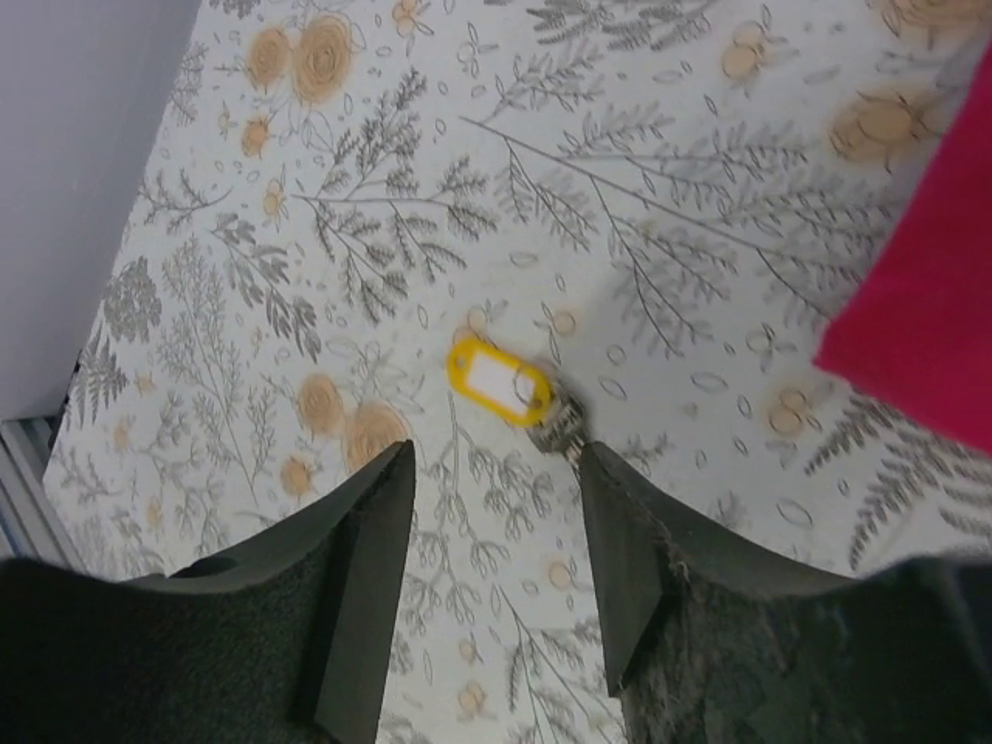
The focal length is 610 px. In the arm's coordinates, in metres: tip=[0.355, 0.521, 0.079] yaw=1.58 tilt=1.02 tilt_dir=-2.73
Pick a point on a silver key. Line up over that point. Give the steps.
Silver key: at (560, 434)
Going straight down, the gripper lands at: (607, 438)
Gap right in the image ≈ -0.017 m
Gap up in the image ≈ 0.001 m
Image right, in the arm's axes = (cos(yaw), sin(yaw)) = (cos(1.58), sin(1.58)) = (-0.009, 1.000)
Image up, in the arm's axes = (-sin(yaw), cos(yaw)) = (-1.000, -0.009)
Move = gap right × image right + gap up × image up = -0.017 × (-0.009, 1.000) + 0.001 × (-1.000, -0.009) = (-0.001, -0.017) m
Target = tip + move = (0.355, 0.521) + (-0.001, -0.017) = (0.354, 0.504) m
Length of the move = √((-0.001)² + (-0.017)²) = 0.017 m
Lined up before the move (within 0.02 m)? 0.017 < 0.02, so yes
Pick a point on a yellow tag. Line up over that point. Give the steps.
Yellow tag: at (507, 386)
Going straight down, the gripper lands at: (607, 438)
Gap right in the image ≈ -0.038 m
Gap up in the image ≈ 0.018 m
Image right, in the arm's axes = (cos(yaw), sin(yaw)) = (cos(1.58), sin(1.58)) = (-0.009, 1.000)
Image up, in the arm's axes = (-sin(yaw), cos(yaw)) = (-1.000, -0.009)
Move = gap right × image right + gap up × image up = -0.038 × (-0.009, 1.000) + 0.018 × (-1.000, -0.009) = (-0.018, -0.038) m
Target = tip + move = (0.355, 0.521) + (-0.018, -0.038) = (0.337, 0.483) m
Length of the move = √((-0.018)² + (-0.038)²) = 0.042 m
Lined up before the move (within 0.02 m)? 0.042 ≥ 0.02, so no
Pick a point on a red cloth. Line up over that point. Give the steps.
Red cloth: at (910, 341)
Going straight down, the gripper lands at: (607, 438)
Gap right in the image ≈ 0.086 m
Gap up in the image ≈ 0.027 m
Image right, in the arm's axes = (cos(yaw), sin(yaw)) = (cos(1.58), sin(1.58)) = (-0.009, 1.000)
Image up, in the arm's axes = (-sin(yaw), cos(yaw)) = (-1.000, -0.009)
Move = gap right × image right + gap up × image up = 0.086 × (-0.009, 1.000) + 0.027 × (-1.000, -0.009) = (-0.028, 0.086) m
Target = tip + move = (0.355, 0.521) + (-0.028, 0.086) = (0.327, 0.607) m
Length of the move = √((-0.028)² + 0.086²) = 0.090 m
Lined up before the move (within 0.02 m)? 0.090 ≥ 0.02, so no
